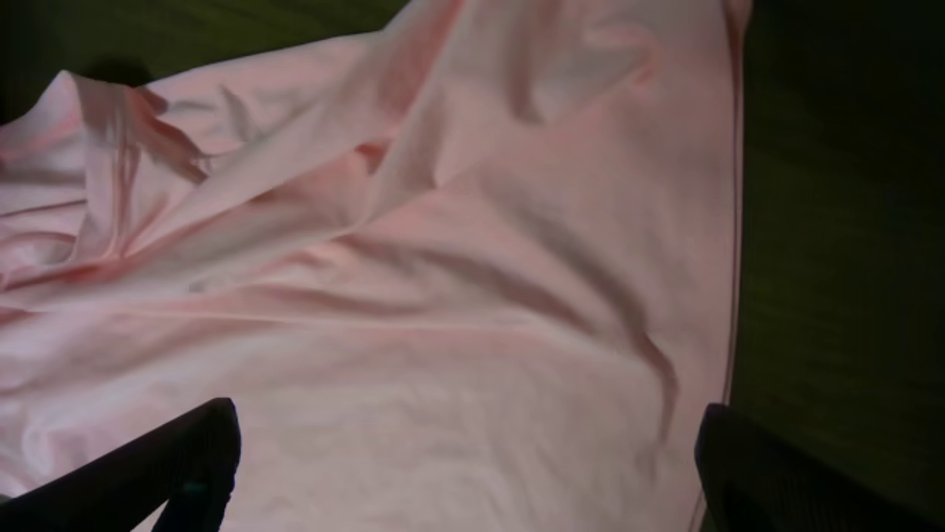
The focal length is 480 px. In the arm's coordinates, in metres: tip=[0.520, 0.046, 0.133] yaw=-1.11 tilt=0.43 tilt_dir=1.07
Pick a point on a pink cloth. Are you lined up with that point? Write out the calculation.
Pink cloth: pixel (381, 231)
Going straight down, the gripper lands at: (544, 313)
Gap right in the picture ≈ -0.084 m
Gap up in the picture ≈ 0.038 m
Picture right, in the arm's axes = (cos(yaw), sin(yaw)) = (cos(-1.11), sin(-1.11)) = (0.445, -0.896)
Picture up, in the arm's axes = (-sin(yaw), cos(yaw)) = (0.896, 0.445)
Move = gap right * picture right + gap up * picture up = -0.084 * (0.445, -0.896) + 0.038 * (0.896, 0.445) = (-0.003, 0.092) m
New position = tip + move = (0.520, 0.046) + (-0.003, 0.092) = (0.517, 0.138) m
Length of the move = sqrt((-0.003)^2 + 0.092^2) = 0.092 m
Lined up (within 0.02 m)? 0.092 >= 0.02, so no
